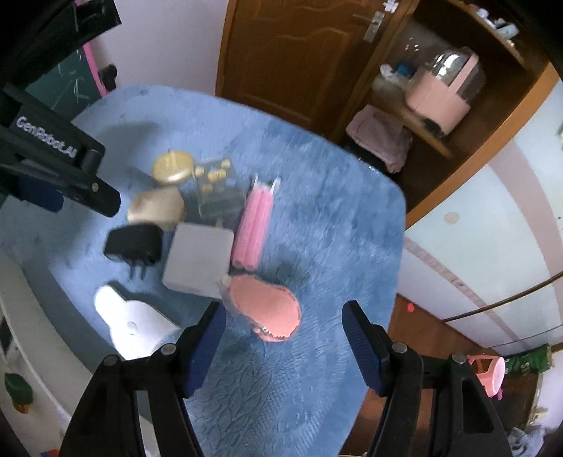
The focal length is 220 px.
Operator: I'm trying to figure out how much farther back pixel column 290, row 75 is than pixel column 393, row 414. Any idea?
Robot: 87.9 centimetres
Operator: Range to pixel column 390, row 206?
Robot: 28.9 centimetres
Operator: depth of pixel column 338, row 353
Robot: 18.7 centimetres
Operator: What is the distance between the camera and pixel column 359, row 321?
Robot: 9.4 centimetres
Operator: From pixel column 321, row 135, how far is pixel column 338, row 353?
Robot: 128.0 centimetres
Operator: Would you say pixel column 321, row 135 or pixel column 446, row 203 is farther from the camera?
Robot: pixel column 321, row 135
